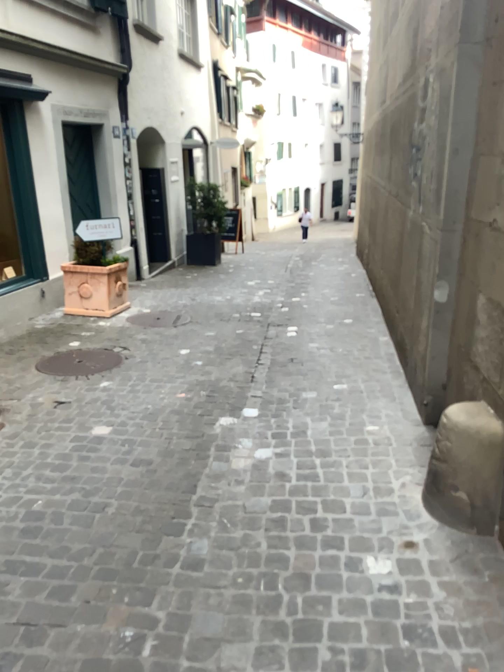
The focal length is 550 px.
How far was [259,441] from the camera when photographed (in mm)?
3143

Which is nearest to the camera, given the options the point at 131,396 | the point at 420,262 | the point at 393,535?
the point at 393,535

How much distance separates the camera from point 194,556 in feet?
7.16

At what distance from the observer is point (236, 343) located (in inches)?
193

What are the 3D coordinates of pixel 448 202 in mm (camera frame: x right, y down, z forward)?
(1087, -695, 3016)

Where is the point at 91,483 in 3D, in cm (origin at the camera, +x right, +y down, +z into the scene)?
(-78, 76, 270)

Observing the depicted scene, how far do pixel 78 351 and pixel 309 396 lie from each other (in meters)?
2.14

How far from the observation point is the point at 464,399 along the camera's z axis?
2.83m

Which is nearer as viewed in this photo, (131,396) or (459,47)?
(459,47)

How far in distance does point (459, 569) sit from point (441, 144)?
2276 mm

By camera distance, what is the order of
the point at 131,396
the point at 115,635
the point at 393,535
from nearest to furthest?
the point at 115,635, the point at 393,535, the point at 131,396

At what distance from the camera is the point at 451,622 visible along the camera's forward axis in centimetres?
182

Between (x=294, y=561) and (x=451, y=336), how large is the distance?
5.03ft

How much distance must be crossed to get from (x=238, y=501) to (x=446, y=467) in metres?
0.94

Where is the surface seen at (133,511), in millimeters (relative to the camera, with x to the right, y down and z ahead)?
(-527, 825, 2471)

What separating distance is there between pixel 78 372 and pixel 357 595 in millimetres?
2916

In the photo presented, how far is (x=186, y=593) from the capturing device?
1994 mm

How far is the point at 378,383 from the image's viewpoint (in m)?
3.90

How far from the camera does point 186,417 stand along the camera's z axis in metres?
3.47

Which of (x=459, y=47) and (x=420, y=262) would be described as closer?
(x=459, y=47)

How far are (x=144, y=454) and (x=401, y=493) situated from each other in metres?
1.36

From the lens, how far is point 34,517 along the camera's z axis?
243 cm

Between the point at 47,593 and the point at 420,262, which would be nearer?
the point at 47,593
